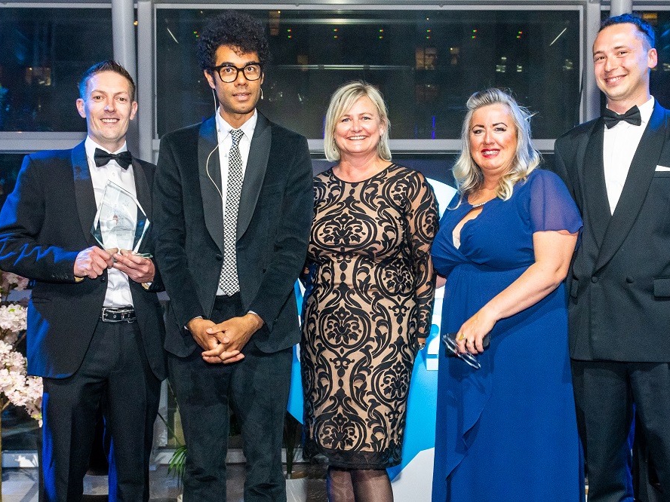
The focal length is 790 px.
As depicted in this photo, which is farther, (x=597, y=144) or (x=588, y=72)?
(x=588, y=72)

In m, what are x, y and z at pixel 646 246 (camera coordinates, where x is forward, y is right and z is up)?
(2.39, 0.97, 0.02)

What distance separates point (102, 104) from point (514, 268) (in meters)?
1.50

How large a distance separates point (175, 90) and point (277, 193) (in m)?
2.16

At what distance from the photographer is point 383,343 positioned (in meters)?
2.59

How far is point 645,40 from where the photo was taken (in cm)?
253

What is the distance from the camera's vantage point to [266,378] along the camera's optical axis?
97.9 inches

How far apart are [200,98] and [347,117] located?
1.95 metres

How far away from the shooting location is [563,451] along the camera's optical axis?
240cm

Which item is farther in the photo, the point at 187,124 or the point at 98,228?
the point at 187,124

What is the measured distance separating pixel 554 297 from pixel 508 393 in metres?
0.34

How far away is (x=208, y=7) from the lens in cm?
442

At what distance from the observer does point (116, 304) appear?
2.70m

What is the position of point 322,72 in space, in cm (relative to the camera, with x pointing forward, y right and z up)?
(448, -7, 101)

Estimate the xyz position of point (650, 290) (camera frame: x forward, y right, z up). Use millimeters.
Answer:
(2394, 989, -125)

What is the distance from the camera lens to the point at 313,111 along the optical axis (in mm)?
4499

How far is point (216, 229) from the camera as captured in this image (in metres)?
2.51

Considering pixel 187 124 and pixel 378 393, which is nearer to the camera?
pixel 378 393

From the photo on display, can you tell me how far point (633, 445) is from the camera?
2677mm

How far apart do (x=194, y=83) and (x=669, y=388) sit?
10.1 ft

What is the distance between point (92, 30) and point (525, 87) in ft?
8.11
